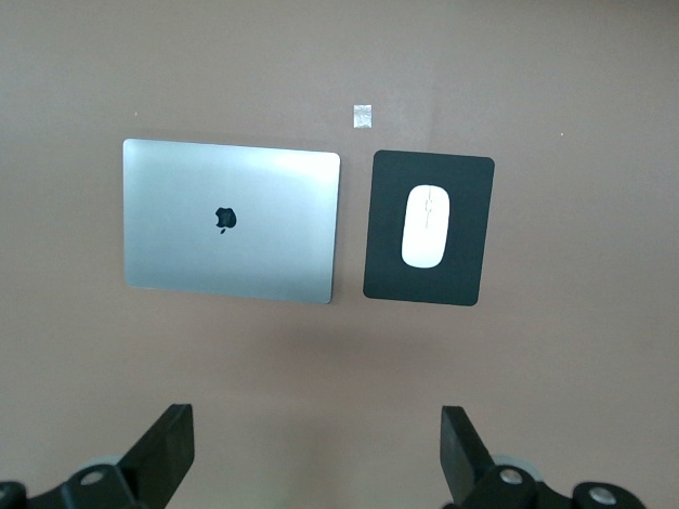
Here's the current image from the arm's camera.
Depth of the spot at (665,24) from the viewer, in inches? Round it. Say it as you would aloud.
twenty inches
I want to know how far the spot at (370,292) is from the camera. Measure in inches. Round it. Say it as you would aloud.
twenty-four inches
Quick one: depth of the spot at (53,236), in inches? Round it. Say it as you would aloud.
twenty-five inches
